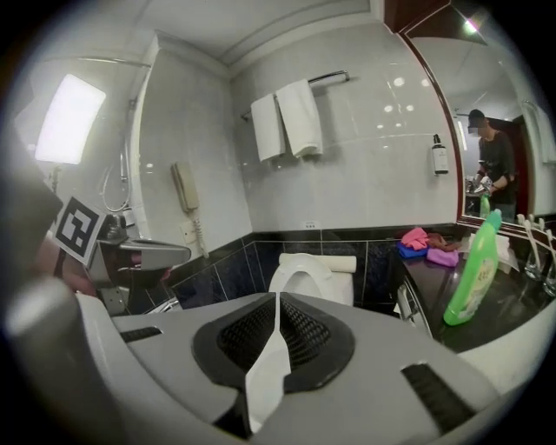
**Report the depth value at point (x=188, y=134). I need it in cm.**
47.9 centimetres.

**Checking: how far is point (x=347, y=168) from point (x=188, y=134) in cm?**
75.8 centimetres.

**Is point (x=347, y=284) more distant from the camera than 100 centimetres?**
Nope.

